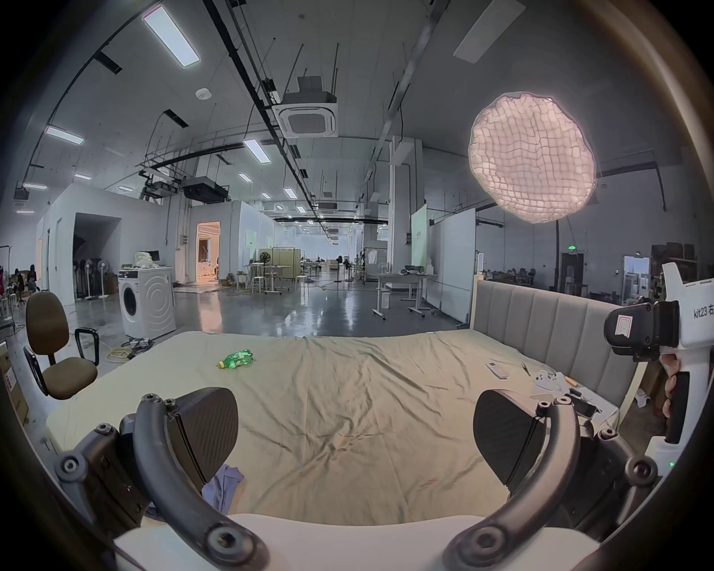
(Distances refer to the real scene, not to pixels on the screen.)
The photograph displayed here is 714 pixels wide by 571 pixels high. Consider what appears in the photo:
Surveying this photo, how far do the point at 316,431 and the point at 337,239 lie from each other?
7.207 metres

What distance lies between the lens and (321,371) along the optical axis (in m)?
0.823

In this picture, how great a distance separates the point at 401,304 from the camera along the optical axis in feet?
15.304

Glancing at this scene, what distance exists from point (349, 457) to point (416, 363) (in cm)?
58.3

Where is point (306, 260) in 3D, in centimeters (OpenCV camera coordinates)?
(-170.9, -87.1, 697.3)

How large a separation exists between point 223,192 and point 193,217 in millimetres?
1443

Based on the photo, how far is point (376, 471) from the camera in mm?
353

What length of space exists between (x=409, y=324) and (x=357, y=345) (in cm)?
222.1

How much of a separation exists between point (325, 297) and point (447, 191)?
5982 millimetres

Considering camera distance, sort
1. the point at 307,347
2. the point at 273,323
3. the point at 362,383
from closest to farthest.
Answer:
the point at 362,383, the point at 307,347, the point at 273,323

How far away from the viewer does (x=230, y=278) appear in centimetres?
616.5

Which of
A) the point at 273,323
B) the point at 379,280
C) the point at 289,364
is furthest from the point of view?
the point at 379,280

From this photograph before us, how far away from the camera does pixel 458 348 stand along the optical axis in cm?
104.1

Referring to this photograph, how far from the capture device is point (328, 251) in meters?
7.361

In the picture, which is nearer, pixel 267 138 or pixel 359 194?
pixel 267 138

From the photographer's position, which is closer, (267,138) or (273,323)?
(273,323)

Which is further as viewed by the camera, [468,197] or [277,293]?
[468,197]

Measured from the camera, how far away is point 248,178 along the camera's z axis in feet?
20.970

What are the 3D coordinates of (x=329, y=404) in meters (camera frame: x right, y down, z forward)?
(-0.088, 0.375, 0.607)

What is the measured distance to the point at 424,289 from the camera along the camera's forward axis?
472.3 centimetres

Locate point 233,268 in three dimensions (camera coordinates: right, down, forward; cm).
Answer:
(-410.8, -59.8, 625.4)

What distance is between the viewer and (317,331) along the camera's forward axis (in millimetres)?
2899

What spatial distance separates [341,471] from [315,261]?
22.484 ft
